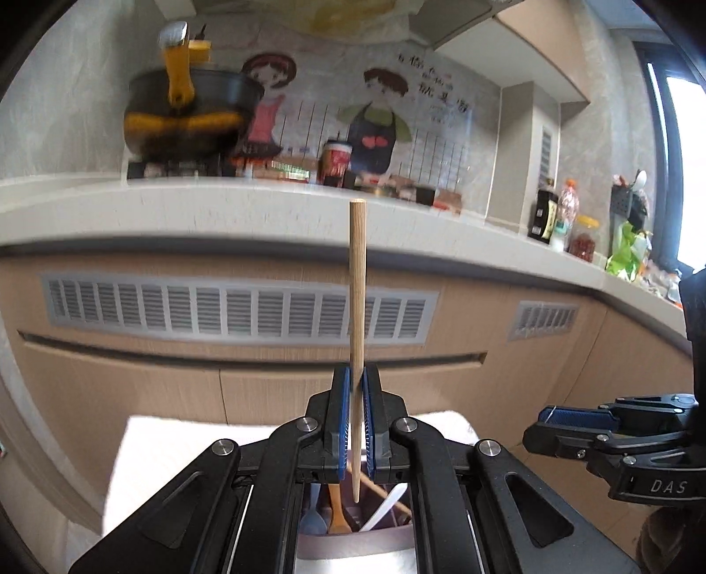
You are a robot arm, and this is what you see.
1. Camera-to-wooden chopstick seen at <356, 300> range, in millimeters? Return JSON.
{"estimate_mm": 104}
2. Camera-to-pixel <324, 206> range, in millimeters? Return JSON.
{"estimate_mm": 259}
3. Camera-to-pixel <450, 243> range, in millimeters? Return JSON.
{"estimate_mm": 314}
4. Camera-to-pixel <501, 281> range, in millimeters? Return JSON.
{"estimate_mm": 397}
5. Camera-to-pixel <424, 387> range, in millimeters? Return JSON.
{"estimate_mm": 431}
6. Camera-to-pixel <366, 69> range, in millimeters? Return JSON.
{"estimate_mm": 667}
7. How far is pixel <379, 323> from me, looking through this camera, in millimeters? Return JSON.
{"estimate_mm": 357}
8. I'd like to know the distance between the wooden chopstick seen at <356, 300> and pixel <324, 206>. (Unit: millimeters) Return JSON.
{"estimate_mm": 183}
